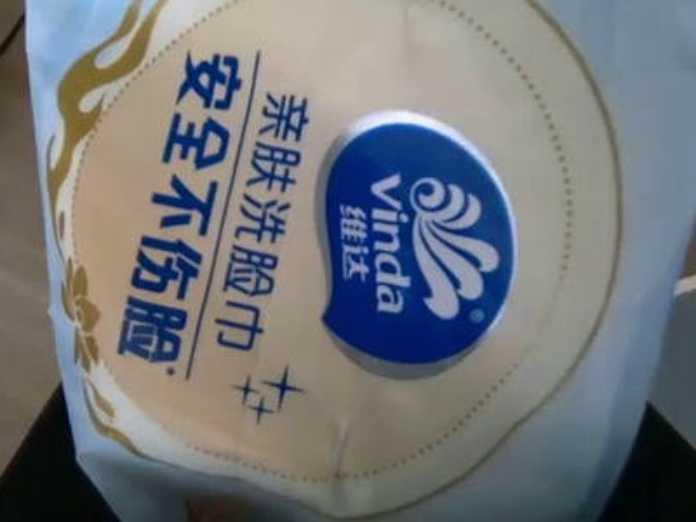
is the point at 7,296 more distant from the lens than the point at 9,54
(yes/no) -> no
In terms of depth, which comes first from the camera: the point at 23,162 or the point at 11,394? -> the point at 11,394
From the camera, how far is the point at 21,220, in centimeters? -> roughly 39.3 centimetres
